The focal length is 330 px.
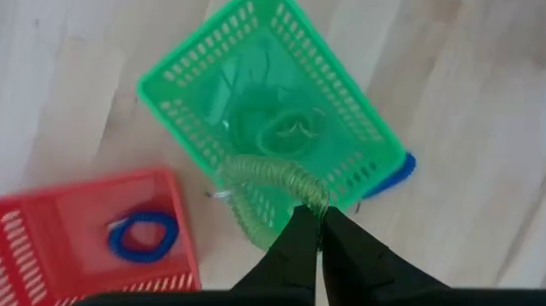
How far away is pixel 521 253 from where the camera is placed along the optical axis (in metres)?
0.298

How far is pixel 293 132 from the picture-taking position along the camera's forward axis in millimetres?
271

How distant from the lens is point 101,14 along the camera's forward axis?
0.254 metres

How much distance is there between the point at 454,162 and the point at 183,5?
260mm

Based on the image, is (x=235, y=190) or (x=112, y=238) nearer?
(x=235, y=190)

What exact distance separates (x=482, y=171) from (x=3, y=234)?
1.286 ft

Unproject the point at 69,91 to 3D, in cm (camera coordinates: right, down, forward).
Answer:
(-15.8, -4.8, 26.0)

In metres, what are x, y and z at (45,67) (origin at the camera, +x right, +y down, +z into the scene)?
(-0.174, -0.066, 0.257)

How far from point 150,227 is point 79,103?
11.3cm

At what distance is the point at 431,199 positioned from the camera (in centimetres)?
28.6

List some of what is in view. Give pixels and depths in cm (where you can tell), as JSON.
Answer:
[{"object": "coil", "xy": [295, 190], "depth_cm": 10.6}, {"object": "green spring keychain", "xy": [266, 183]}]

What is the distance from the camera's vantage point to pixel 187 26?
0.258 meters

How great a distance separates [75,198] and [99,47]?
0.122m

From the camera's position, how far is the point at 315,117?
10.63 inches

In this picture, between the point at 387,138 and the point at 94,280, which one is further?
the point at 94,280

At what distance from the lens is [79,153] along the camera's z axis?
267 millimetres

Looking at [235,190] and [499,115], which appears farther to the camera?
[499,115]

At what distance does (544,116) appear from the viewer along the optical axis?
0.279 m
